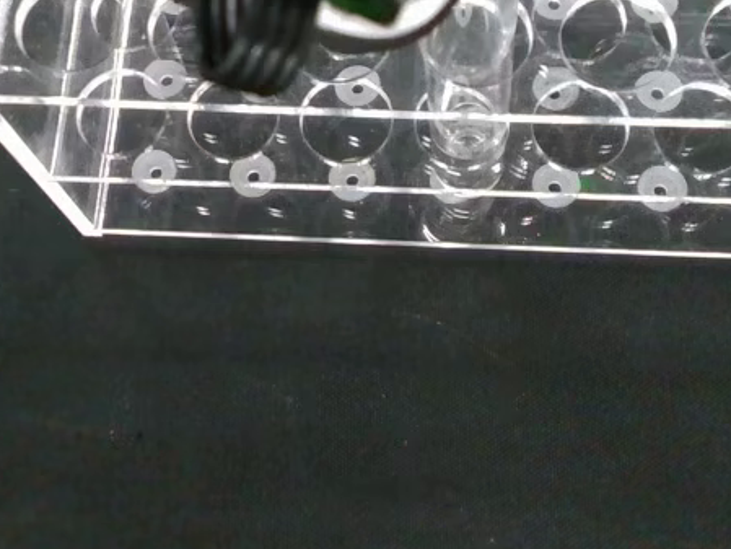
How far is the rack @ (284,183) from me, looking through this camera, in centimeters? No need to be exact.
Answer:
24 cm
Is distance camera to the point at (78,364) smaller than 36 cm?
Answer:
Yes
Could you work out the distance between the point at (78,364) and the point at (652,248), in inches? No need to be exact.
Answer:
5 in
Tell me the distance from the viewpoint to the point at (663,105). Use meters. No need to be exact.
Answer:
0.24 m
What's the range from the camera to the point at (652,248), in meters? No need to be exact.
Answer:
0.23 m
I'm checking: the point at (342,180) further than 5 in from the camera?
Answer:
Yes
